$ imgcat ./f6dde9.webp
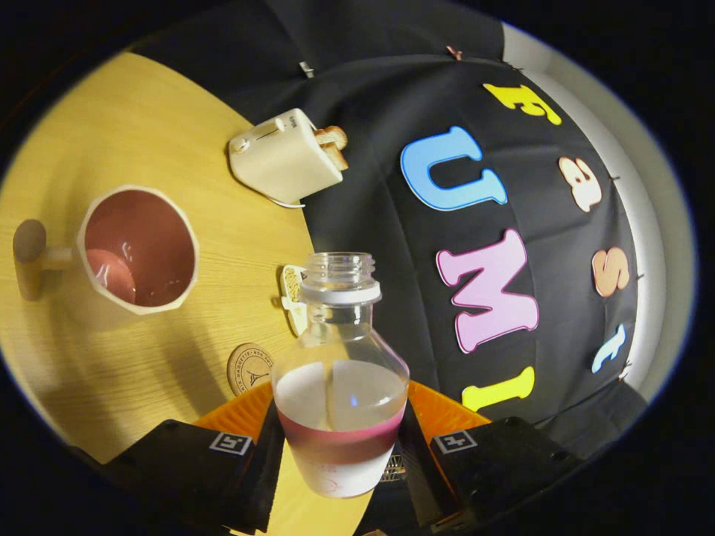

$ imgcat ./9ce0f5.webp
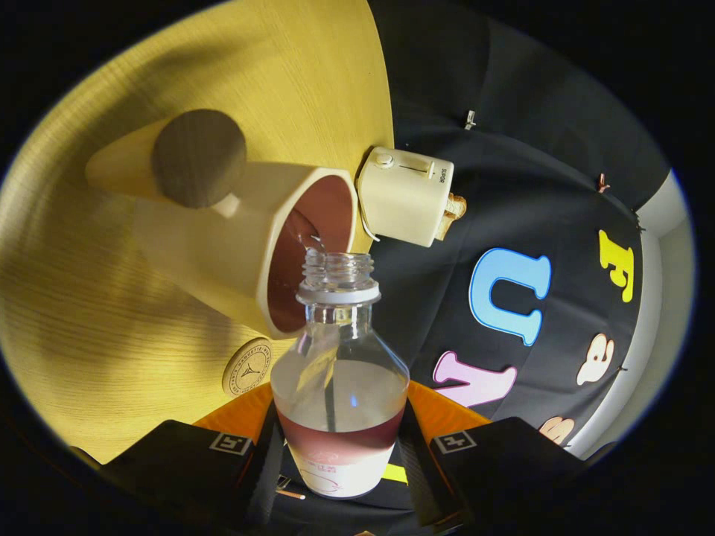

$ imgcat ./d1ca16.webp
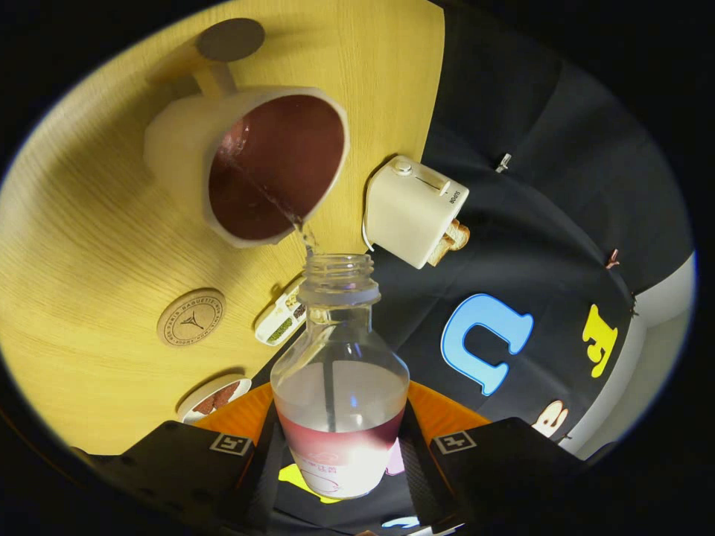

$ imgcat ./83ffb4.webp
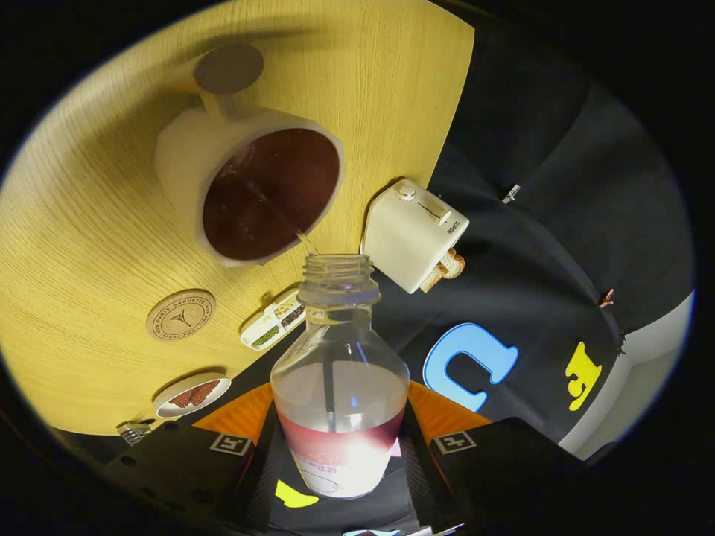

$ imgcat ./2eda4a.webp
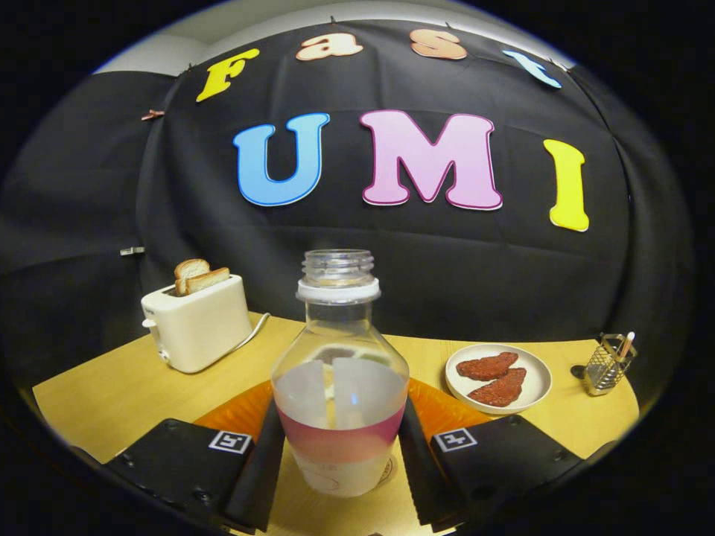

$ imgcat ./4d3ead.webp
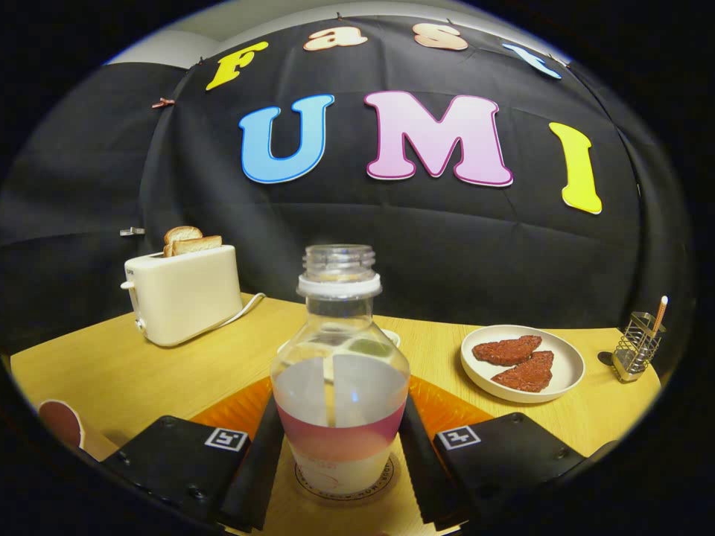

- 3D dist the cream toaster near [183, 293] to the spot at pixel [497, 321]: 66 centimetres.
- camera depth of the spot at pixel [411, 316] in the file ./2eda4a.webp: 61 centimetres.
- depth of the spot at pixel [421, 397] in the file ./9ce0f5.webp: 11 centimetres.
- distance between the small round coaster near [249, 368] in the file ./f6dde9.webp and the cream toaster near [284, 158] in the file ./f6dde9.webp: 36 centimetres.
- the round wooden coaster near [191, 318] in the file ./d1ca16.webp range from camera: 22 centimetres.
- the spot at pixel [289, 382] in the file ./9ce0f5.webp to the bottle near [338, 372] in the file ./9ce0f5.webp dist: 2 centimetres.
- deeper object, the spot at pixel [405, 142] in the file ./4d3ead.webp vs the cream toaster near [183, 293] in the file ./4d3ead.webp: The spot at pixel [405, 142] in the file ./4d3ead.webp.
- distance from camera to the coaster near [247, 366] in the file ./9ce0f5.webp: 23 centimetres.
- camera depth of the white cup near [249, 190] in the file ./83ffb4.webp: 15 centimetres.
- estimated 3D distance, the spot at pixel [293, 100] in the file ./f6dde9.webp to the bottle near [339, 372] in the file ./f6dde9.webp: 108 centimetres.
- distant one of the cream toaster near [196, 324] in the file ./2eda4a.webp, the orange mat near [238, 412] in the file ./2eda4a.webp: The cream toaster.
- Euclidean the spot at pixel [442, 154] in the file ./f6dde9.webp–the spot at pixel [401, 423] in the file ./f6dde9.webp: 79 centimetres.
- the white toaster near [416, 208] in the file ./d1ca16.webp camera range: 38 centimetres.
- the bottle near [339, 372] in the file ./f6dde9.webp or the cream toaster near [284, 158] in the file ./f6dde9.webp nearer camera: The bottle.
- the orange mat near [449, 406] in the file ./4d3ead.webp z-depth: 10 centimetres.
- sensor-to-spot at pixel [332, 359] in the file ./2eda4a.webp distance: 9 centimetres.
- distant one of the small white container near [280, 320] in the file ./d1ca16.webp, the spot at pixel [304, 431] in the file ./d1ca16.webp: The small white container near [280, 320] in the file ./d1ca16.webp.
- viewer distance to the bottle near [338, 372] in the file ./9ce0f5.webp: 9 centimetres.
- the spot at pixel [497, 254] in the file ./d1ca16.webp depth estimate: 75 centimetres.
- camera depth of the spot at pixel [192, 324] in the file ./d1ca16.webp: 22 centimetres.
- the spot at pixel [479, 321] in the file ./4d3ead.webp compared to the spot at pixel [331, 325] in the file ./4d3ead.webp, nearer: The spot at pixel [331, 325] in the file ./4d3ead.webp.
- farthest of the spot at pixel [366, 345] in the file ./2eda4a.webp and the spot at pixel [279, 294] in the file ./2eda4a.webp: The spot at pixel [279, 294] in the file ./2eda4a.webp.
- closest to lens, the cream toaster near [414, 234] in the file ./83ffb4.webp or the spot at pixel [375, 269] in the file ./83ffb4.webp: The cream toaster near [414, 234] in the file ./83ffb4.webp.
